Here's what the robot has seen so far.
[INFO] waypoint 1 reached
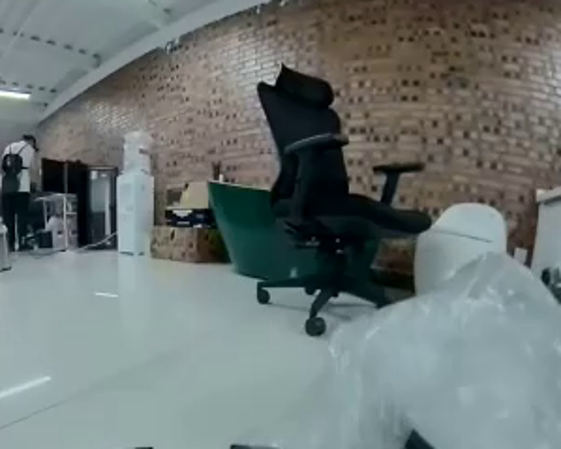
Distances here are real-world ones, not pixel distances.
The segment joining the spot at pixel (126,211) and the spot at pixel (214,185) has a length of 131 cm.
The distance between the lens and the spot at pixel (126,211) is 265 cm.
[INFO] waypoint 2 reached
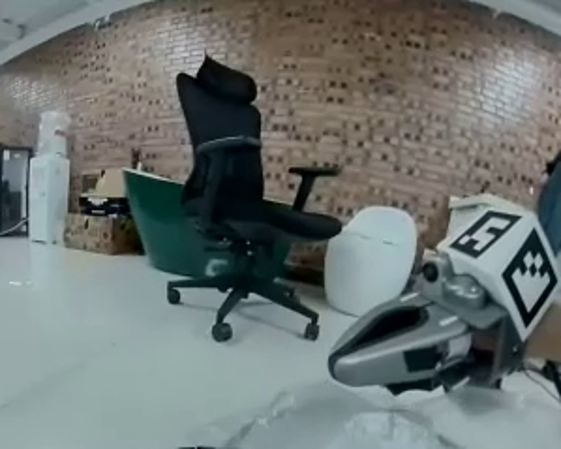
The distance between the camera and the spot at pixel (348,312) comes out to 150 cm.
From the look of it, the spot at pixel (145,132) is 238 cm from the camera.
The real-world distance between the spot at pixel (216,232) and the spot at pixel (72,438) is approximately 90 cm.
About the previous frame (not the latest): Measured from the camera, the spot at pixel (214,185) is 193 cm away.
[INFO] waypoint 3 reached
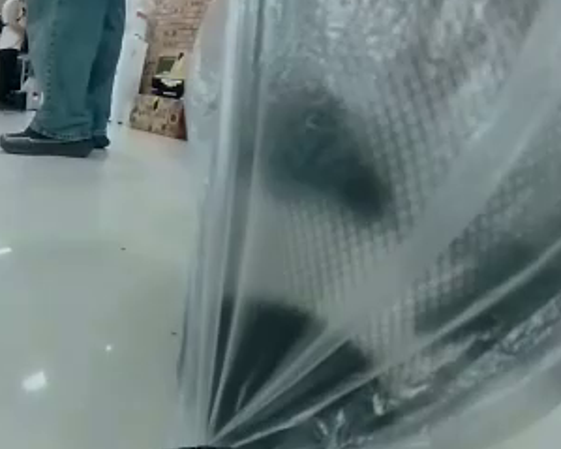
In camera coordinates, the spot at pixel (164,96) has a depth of 223 cm.
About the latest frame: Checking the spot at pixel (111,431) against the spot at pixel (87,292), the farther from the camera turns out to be the spot at pixel (87,292).
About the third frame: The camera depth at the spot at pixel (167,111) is 223 cm.
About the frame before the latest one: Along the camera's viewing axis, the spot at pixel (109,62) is 245 cm out.
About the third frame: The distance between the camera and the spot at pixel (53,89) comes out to 63 cm.
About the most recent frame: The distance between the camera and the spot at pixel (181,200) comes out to 61 cm.
